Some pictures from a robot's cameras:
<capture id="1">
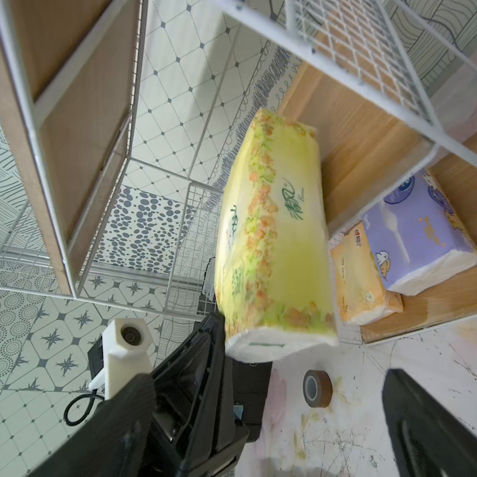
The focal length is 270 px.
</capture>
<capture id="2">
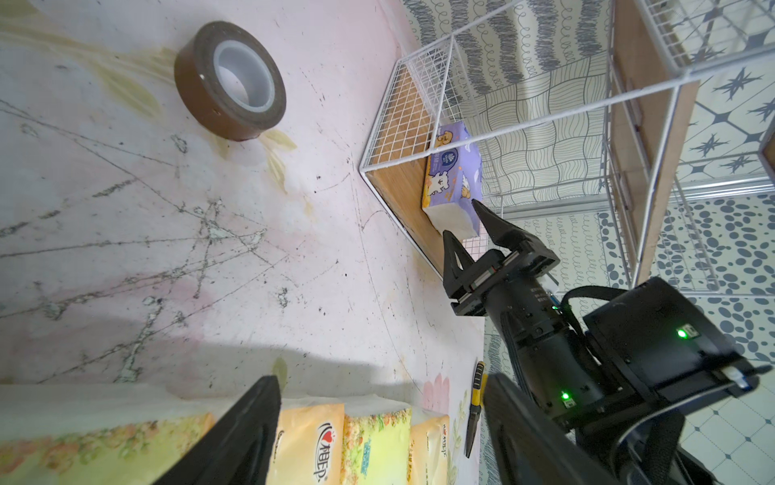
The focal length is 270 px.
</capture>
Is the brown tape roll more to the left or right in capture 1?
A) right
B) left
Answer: A) right
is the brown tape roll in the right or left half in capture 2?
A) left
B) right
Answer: A) left
